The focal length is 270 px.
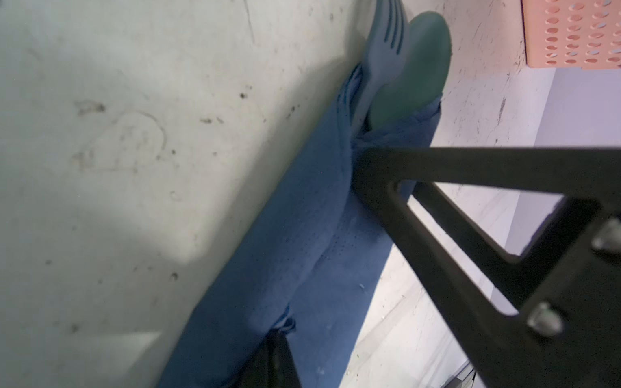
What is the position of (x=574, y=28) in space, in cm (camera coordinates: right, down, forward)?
(25.3, -15.1, 31.0)

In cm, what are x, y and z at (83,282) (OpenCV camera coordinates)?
(-5.1, 1.9, 5.5)

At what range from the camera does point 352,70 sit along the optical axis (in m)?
0.110

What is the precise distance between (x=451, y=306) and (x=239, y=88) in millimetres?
83

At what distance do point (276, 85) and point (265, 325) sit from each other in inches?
2.76

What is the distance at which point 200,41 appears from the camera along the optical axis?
0.212 ft

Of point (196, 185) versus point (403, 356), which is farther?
point (403, 356)

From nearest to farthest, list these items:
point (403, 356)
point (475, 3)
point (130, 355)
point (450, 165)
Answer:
point (130, 355), point (450, 165), point (475, 3), point (403, 356)

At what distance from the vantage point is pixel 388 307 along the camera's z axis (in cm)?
19.7

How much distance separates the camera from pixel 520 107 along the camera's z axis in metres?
0.419

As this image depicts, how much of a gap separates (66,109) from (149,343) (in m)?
0.059

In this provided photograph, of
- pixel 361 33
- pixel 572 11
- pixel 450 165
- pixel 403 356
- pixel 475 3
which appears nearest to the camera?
pixel 450 165

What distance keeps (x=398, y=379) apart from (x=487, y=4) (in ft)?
0.936

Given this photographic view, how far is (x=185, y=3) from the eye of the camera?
0.060 meters

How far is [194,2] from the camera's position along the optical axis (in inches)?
2.43

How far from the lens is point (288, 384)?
0.070 m

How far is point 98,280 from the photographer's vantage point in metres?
0.057

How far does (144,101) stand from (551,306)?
10.5 cm

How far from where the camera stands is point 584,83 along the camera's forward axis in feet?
2.059

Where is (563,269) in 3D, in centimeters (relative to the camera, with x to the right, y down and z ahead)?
(5.8, 1.7, 7.3)

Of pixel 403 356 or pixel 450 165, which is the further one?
pixel 403 356

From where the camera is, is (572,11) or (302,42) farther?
(572,11)

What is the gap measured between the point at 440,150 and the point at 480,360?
0.054 metres
